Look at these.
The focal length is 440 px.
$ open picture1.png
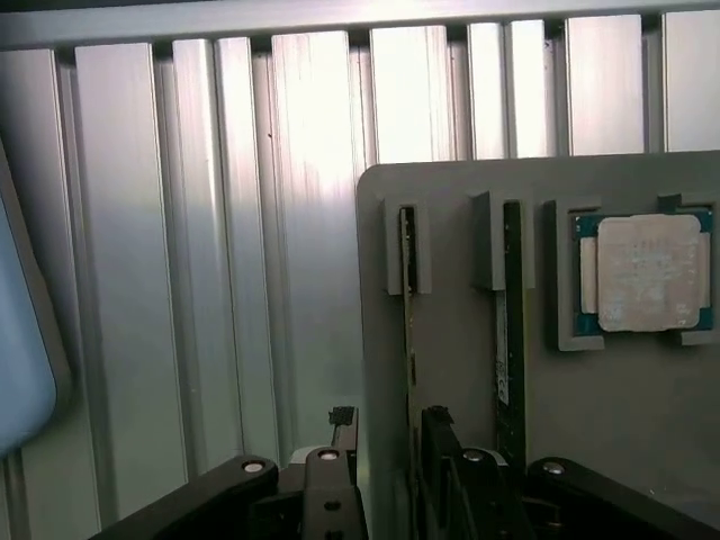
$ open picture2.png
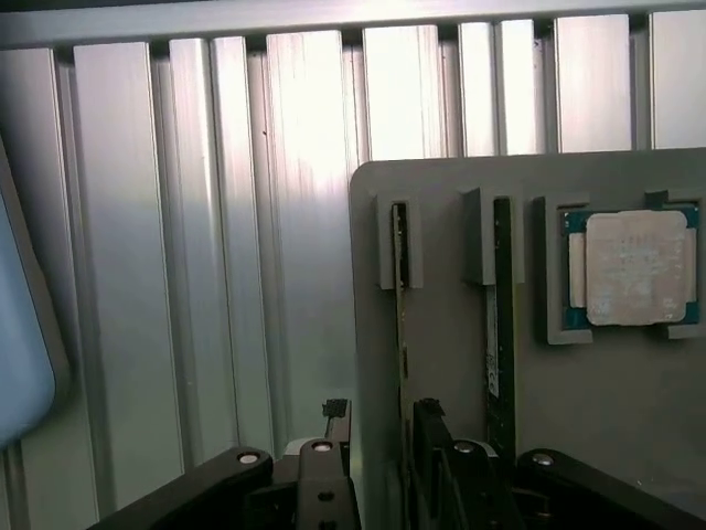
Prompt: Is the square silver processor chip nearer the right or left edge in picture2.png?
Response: right

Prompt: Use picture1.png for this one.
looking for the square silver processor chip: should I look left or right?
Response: right

